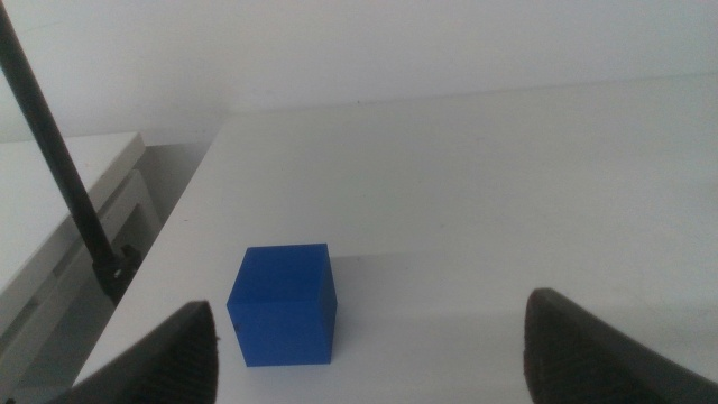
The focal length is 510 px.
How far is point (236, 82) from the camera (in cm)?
59.3
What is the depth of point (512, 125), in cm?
51.7
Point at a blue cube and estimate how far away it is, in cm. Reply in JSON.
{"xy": [284, 303], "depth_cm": 25.1}
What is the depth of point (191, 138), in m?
0.631
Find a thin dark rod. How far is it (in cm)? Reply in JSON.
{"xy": [62, 168], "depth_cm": 39.8}
